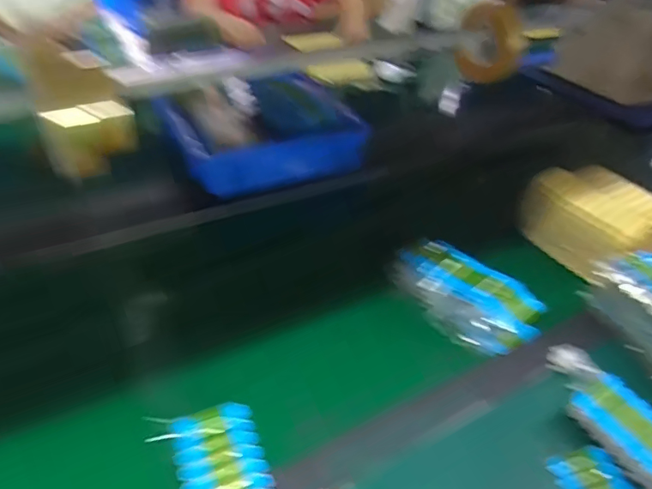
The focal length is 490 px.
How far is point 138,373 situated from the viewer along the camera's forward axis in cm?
77.5

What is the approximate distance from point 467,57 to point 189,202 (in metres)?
0.693

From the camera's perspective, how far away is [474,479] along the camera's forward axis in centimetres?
63.8

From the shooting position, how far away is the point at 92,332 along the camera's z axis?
768 mm

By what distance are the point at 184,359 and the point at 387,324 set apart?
1.056 ft

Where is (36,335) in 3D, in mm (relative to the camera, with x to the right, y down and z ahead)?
(-412, 131, 740)

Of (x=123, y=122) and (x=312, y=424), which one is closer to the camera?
(x=123, y=122)

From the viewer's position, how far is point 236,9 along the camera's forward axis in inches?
66.31

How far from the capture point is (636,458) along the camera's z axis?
1.468 ft

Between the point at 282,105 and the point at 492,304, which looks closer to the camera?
the point at 492,304

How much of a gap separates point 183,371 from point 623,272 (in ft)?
2.112

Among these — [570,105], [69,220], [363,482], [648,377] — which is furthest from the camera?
[570,105]

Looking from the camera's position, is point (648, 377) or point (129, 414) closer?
point (648, 377)

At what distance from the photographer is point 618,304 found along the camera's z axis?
0.583 metres

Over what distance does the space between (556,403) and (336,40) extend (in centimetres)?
107.6

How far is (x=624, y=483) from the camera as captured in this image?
1.484 feet

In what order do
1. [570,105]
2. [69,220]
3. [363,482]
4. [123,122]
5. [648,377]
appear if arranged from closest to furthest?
[648,377]
[123,122]
[363,482]
[69,220]
[570,105]

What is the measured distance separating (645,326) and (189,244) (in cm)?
66.2

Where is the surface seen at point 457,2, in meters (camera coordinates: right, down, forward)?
(0.364, -0.670, 1.337)

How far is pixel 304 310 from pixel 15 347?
0.405m

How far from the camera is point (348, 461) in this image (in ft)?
2.358

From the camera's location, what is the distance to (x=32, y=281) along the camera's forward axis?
2.472 ft

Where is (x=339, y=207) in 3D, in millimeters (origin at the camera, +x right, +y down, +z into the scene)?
(22, -60, 786)
